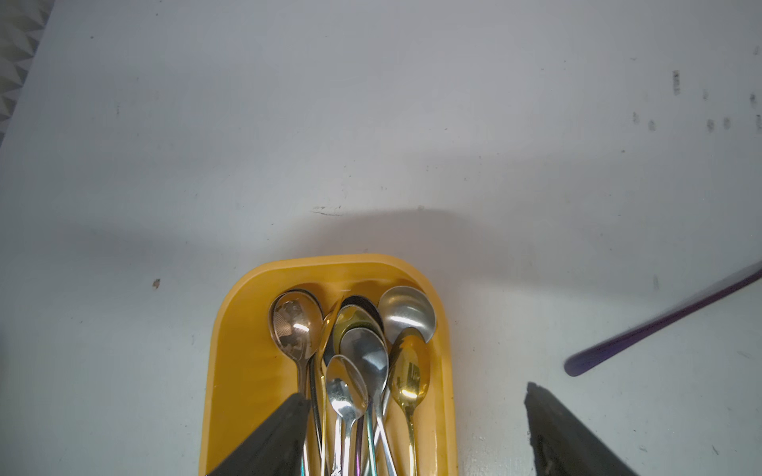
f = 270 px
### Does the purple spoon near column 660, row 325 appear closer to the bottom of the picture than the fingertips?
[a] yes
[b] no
b

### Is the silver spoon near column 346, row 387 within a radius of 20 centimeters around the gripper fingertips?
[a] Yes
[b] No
a

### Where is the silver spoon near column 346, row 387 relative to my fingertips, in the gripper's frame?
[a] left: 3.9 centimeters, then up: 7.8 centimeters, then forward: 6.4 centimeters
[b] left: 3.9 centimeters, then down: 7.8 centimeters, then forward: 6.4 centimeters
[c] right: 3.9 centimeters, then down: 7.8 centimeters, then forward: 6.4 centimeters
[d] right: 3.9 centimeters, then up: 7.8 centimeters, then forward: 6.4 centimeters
b

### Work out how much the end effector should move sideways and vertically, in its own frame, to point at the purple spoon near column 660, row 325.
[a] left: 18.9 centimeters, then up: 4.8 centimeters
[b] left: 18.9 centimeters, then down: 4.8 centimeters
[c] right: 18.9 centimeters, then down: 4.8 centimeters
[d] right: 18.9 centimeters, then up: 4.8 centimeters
c

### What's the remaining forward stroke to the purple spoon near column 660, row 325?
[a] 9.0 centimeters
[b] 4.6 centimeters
a

